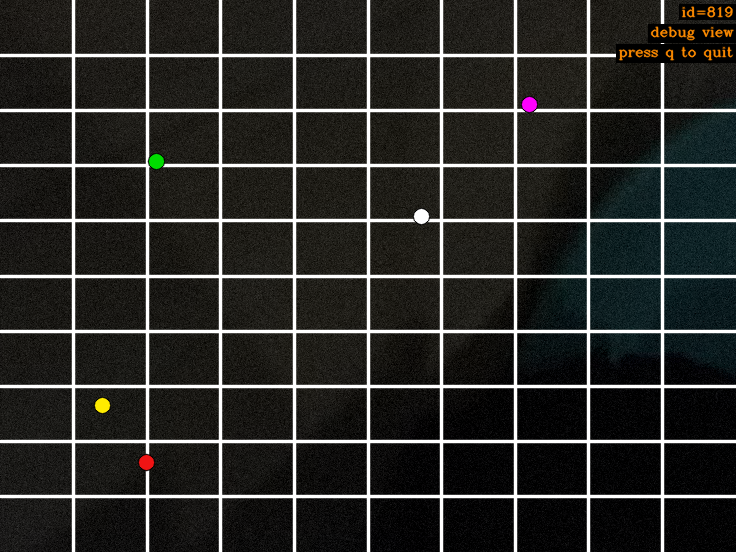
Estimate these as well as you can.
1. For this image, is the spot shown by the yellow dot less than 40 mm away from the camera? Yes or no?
no
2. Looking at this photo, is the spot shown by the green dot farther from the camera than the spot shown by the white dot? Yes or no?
no
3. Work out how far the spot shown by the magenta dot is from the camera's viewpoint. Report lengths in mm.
approx. 161 mm
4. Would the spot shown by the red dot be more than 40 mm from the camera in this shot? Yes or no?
yes
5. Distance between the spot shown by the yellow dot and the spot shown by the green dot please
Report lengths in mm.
approx. 23 mm
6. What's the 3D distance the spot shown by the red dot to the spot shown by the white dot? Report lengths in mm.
approx. 57 mm
